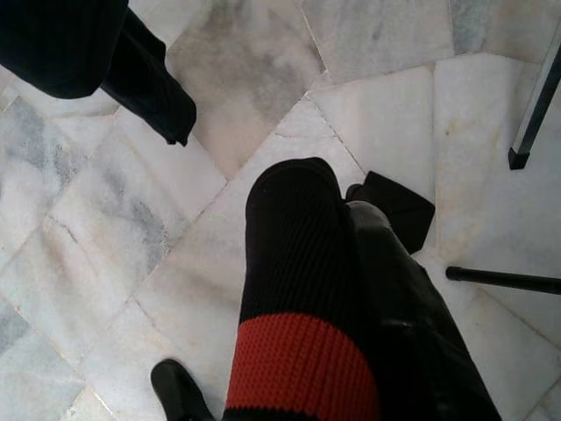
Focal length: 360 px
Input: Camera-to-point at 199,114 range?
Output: It's about 0.740 metres away.
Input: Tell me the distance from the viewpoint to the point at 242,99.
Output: Roughly 0.731 metres from the viewpoint.
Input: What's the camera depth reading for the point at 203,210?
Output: Approximately 0.712 metres.
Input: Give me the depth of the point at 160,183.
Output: About 0.735 metres from the camera.
